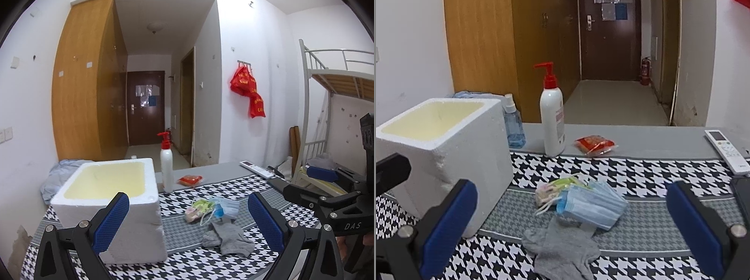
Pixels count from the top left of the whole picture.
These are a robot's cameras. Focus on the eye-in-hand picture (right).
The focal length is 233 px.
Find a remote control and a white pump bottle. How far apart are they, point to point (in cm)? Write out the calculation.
Remote control: pixel (728, 151), depth ≈ 42.1 cm
White pump bottle: pixel (552, 119), depth ≈ 46.1 cm
Offset in the image plane ≈ 38.8 cm
Depth offset = 46.1 − 42.1 = 4.0 cm
Straight-line distance = √(offset in the image plane² + depth offset²) = √(38.8² + 4.0²) = 39.0 cm
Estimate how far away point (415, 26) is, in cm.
119.3
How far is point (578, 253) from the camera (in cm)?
25.1
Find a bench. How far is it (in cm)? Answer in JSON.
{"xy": [647, 134], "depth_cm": 56.1}
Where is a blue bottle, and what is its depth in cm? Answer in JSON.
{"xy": [514, 128], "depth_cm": 52.4}
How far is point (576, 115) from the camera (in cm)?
259.8
